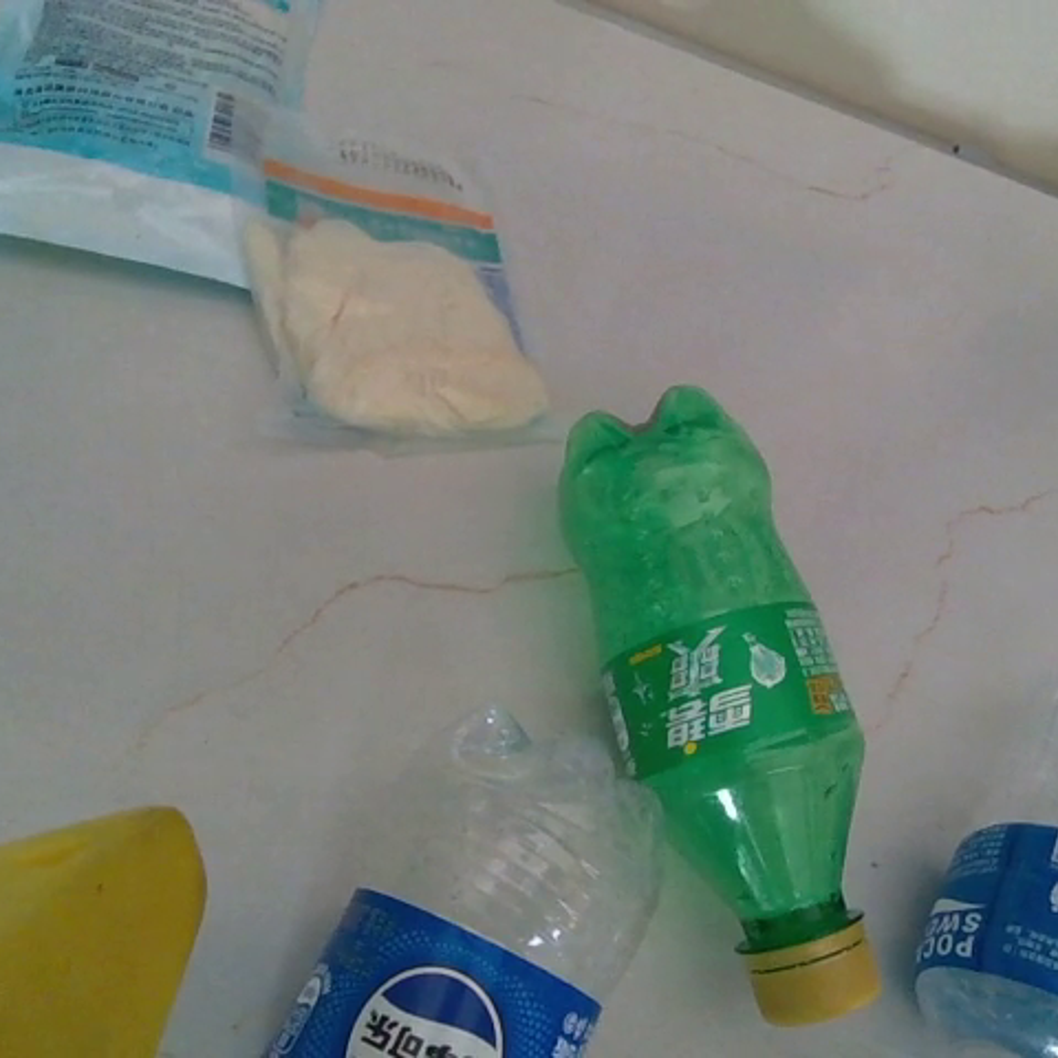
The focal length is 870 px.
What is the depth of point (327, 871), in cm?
20.2
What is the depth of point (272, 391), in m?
0.249
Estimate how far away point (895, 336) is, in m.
0.383
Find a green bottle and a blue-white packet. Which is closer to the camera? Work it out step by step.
Green bottle: at (721, 684), depth ≈ 20.2 cm
Blue-white packet: at (124, 109), depth ≈ 24.9 cm
Comparison: 20.2 < 24.9
Closer to the camera: green bottle
